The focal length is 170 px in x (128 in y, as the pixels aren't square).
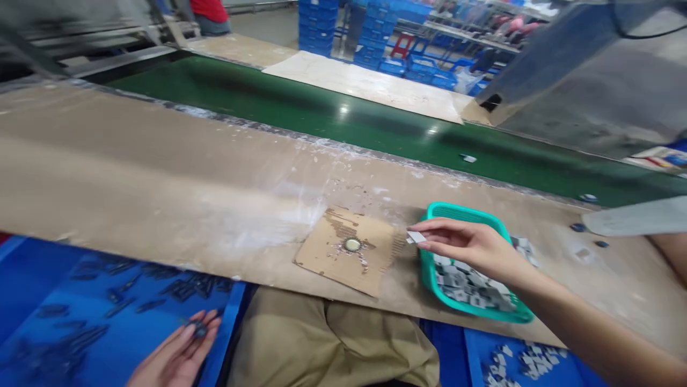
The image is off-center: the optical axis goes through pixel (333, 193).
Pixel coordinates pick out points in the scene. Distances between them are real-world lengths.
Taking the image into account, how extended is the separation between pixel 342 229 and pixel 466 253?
180 millimetres

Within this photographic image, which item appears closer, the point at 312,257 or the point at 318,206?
the point at 312,257

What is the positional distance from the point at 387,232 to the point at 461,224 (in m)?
0.131

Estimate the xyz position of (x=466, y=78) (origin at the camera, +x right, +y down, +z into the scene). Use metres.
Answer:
(1.945, -2.235, 2.502)

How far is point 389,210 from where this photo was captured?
14.28 inches

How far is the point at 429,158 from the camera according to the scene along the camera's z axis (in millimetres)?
490

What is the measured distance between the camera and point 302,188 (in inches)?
14.00

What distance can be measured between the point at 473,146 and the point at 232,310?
2.825 ft

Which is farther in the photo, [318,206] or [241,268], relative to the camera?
[318,206]

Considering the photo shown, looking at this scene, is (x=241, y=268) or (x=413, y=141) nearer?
(x=241, y=268)

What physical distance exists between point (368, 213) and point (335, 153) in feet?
0.715

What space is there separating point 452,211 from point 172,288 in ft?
2.091

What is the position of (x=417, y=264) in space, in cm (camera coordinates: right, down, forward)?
(14.6, 16.5, 29.9)

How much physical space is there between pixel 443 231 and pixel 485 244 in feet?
0.176

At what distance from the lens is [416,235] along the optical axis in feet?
0.762

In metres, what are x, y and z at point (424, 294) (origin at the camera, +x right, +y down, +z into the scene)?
(0.147, 0.217, 0.276)

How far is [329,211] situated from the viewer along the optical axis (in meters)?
0.333

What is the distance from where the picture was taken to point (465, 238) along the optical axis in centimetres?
22.0

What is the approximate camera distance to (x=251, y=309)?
13.47 inches

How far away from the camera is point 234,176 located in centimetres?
33.8

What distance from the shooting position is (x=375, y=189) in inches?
15.30

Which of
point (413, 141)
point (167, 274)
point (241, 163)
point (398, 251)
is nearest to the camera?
point (398, 251)

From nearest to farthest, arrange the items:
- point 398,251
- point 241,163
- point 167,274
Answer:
point 398,251 < point 241,163 < point 167,274
